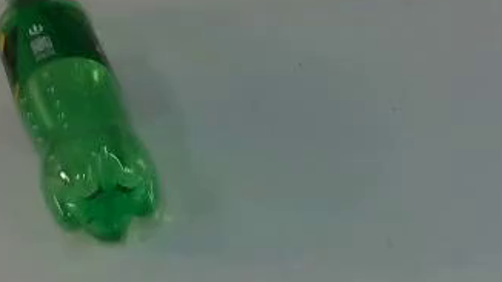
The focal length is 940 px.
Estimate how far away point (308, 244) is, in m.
0.523
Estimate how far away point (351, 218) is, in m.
0.535
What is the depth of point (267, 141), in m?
0.579
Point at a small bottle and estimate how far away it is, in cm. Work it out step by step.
Position in the image: (71, 110)
Edge pixels: (22, 119), (115, 79)
Apparent size = sqrt((115 - 22)^2 + (119 - 79)^2) = 101 px
Real size ≈ 5.8 cm
Depth = focal length * real size / apparent size = 940 * 5.8 / 101 = 54.0 cm
